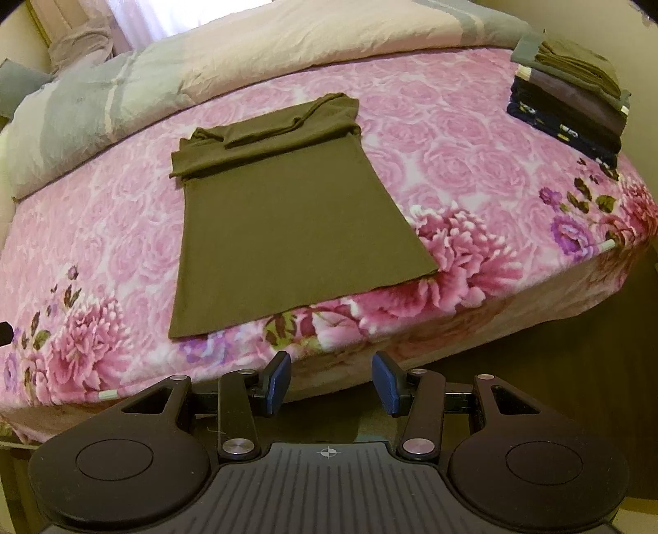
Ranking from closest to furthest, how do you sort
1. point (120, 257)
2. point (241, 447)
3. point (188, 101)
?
point (241, 447) → point (120, 257) → point (188, 101)

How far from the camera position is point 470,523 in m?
0.035

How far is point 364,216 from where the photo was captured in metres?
0.462

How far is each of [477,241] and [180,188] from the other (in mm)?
569

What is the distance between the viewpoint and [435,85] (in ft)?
2.070

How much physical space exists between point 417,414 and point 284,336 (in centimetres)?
34.2

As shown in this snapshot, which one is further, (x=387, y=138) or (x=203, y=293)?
(x=387, y=138)

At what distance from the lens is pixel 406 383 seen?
3.84 inches

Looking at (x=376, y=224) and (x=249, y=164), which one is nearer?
(x=376, y=224)

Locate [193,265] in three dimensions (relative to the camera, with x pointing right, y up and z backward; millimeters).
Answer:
(-222, 30, -464)

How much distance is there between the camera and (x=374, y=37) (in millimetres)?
655

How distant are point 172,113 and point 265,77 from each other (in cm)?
28.9

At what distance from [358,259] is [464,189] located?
0.776 feet

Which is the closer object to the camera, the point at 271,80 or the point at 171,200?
the point at 171,200

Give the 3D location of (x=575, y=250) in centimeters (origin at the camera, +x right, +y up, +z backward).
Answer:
(42.0, 5.7, -39.9)

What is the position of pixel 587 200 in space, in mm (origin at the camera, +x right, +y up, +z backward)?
(522, 170, -439)

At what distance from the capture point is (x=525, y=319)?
1.730 feet

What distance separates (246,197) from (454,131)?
0.439 meters

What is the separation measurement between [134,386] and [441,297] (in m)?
0.486

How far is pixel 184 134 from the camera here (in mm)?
652

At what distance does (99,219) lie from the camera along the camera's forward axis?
0.565m

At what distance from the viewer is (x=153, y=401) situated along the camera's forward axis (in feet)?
0.240

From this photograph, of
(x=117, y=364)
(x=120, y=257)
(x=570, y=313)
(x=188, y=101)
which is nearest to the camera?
(x=117, y=364)
